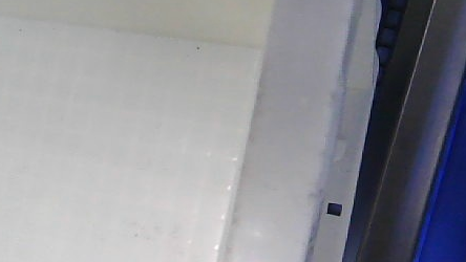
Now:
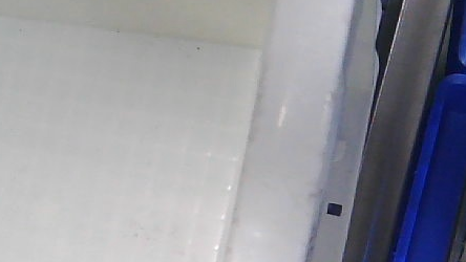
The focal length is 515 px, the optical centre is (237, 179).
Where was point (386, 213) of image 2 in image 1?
[410, 217]
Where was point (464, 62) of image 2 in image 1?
out of view
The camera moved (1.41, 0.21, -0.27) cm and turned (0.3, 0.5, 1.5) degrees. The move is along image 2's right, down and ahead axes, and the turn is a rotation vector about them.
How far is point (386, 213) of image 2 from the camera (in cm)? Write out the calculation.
Same point in image 1: (410, 217)
Lens distortion: small
Corrected for the turn = (410, 217) rotated by (-0.3, -0.5, -1.5) degrees = (406, 215)
Parallax in x = 406 − 386 = 20 px
Pixels from centre = 406 − 237 = 169 px
Depth = (focal length × move right − pixels from centre × move ahead) ÷ parallax = (515 × 1.41 − 169 × (-0.27)) ÷ 20 = (726.15 − (-45.63)) ÷ 20 = 771.78 ÷ 20 = 38.6 cm
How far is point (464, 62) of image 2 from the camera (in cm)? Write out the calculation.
Same point in image 1: out of view, so can't triangulate
Depth by eye ≈ 79.1 cm
